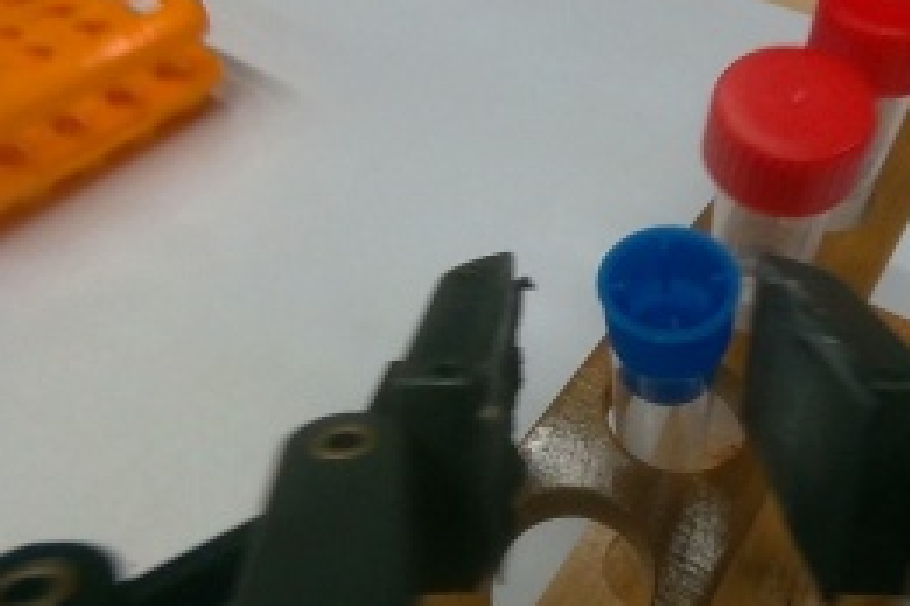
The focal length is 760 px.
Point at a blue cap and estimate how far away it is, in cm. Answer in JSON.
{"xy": [670, 271], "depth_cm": 7.8}
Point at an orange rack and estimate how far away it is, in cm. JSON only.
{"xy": [15, 57], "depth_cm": 26.6}
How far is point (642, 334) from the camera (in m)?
0.07
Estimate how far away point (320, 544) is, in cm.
5.8
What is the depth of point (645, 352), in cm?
7.5
